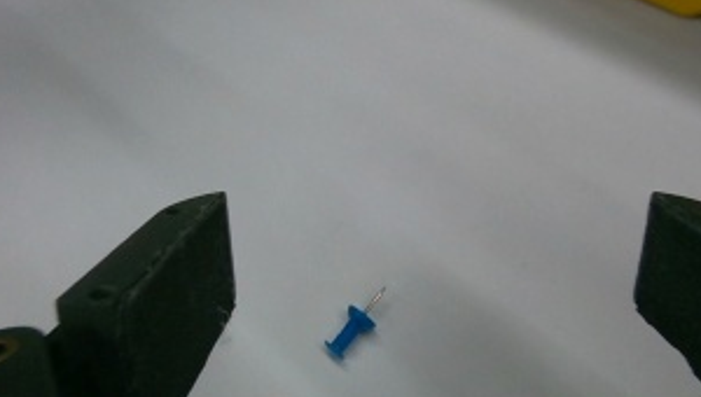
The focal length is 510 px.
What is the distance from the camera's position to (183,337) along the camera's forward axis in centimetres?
7.8

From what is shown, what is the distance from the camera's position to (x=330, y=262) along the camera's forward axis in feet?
0.507

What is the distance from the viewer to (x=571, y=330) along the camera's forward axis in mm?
134

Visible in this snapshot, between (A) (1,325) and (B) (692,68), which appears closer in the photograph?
(A) (1,325)

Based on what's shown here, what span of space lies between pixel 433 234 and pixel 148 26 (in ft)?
0.537

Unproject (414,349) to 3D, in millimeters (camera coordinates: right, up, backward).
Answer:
(18, -41, -137)

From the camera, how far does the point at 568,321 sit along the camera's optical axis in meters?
0.136

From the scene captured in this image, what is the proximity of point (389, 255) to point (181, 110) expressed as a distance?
0.334 ft

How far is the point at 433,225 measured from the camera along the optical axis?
158 millimetres

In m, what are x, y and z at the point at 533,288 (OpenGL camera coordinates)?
(0.053, -0.026, -0.142)

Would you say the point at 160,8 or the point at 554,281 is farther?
the point at 160,8

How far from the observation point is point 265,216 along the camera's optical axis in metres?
0.167

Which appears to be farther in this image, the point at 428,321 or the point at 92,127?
the point at 92,127

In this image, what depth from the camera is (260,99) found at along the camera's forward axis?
198 mm

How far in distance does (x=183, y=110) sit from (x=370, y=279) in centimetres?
10.2

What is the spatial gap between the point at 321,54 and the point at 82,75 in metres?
0.099

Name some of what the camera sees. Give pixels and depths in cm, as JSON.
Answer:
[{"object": "white table", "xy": [456, 82], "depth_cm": 19.1}, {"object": "small blue pushpin", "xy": [356, 328], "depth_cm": 14.1}]

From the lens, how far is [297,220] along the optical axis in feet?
0.539
